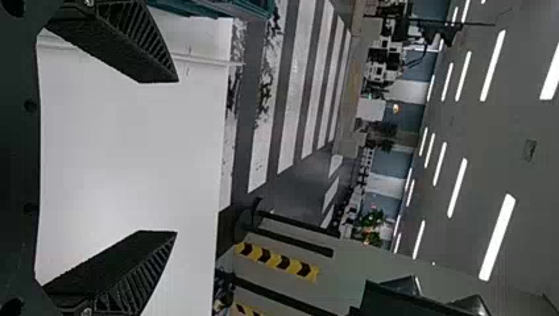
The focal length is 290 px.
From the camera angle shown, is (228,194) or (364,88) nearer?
(228,194)

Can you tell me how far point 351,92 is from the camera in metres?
6.900

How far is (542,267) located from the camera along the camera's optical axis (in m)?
2.628

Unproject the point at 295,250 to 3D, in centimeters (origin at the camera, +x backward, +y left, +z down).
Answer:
(-272.1, -15.5, 89.9)

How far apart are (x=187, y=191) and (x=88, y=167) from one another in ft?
0.743

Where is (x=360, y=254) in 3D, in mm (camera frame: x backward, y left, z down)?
(-2840, -806, 980)

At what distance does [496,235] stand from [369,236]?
21.436 ft

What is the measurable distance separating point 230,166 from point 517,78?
440.3 centimetres

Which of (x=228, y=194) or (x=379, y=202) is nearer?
(x=228, y=194)

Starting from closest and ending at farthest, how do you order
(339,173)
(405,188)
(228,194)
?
(228,194)
(339,173)
(405,188)

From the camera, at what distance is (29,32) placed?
12.7 cm

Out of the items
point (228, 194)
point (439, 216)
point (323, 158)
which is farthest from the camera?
point (439, 216)

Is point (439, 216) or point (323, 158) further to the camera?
point (439, 216)

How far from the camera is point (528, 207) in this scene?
3081mm

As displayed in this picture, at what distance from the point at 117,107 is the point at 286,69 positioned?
2.749 m

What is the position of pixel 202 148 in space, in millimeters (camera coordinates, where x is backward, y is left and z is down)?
(-606, 164, -18)

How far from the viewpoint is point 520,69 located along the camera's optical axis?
408.9 cm

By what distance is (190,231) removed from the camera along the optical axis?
2.051 ft

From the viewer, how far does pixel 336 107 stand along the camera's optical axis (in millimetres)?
6004

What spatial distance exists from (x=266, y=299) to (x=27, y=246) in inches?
112.06

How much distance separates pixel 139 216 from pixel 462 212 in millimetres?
5937

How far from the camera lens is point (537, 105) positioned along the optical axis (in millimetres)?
3385

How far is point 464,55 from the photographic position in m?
7.675
